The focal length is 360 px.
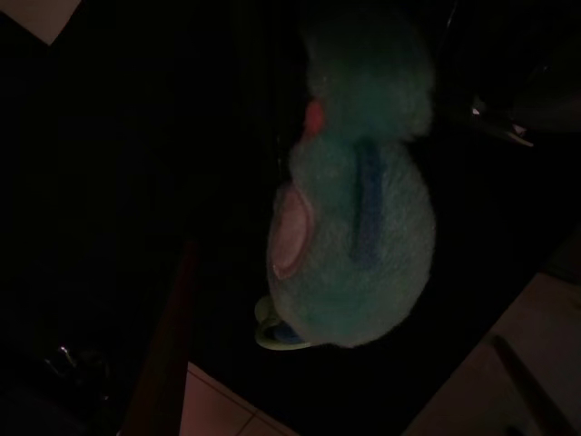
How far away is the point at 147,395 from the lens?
1.049 feet

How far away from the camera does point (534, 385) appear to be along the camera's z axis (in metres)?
0.579

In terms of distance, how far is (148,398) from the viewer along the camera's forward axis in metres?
0.316

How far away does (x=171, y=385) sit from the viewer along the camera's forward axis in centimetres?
36.7

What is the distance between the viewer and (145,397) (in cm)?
31.7

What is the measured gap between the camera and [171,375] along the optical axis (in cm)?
36.5
